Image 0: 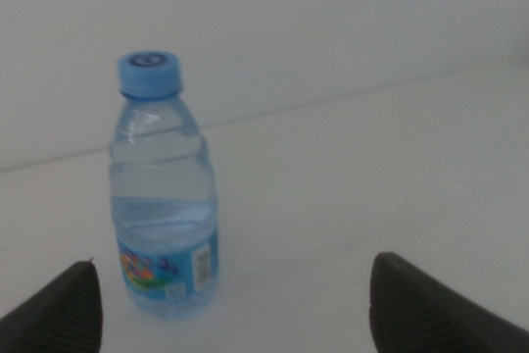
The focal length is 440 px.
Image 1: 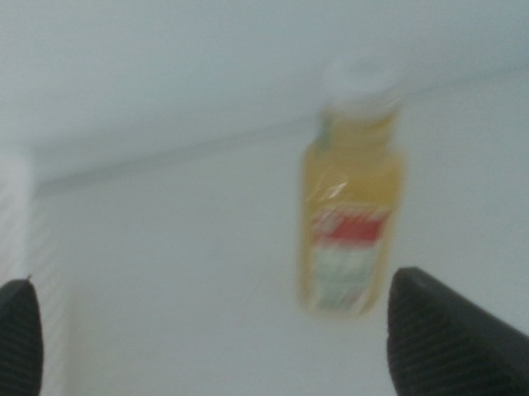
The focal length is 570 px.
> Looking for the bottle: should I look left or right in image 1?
right
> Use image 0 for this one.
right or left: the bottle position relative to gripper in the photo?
left
